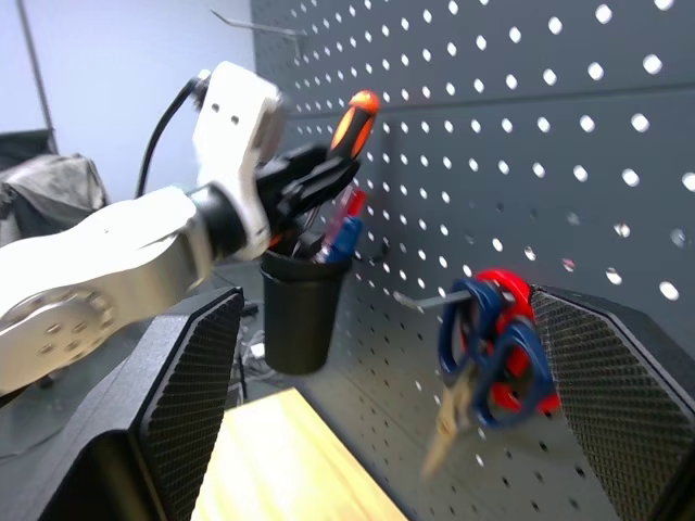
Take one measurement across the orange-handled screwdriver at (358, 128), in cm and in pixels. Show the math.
True size ≈ 2.2 cm
Endpoints: (341, 120), (368, 134)
Size in the image = √((368 - 341)² + (134 - 120)²) = 30 px
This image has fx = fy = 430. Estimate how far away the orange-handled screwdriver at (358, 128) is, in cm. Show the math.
Depth = focal length × true size / size in the image = 430 × 2.2 / 30 = 31.5 cm
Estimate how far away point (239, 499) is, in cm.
45.6
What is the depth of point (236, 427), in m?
0.560
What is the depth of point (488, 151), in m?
0.256
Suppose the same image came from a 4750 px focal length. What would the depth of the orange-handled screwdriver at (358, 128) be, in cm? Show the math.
Depth = focal length × true size / size in the image = 4750 × 2.2 / 30 = 348.3 cm
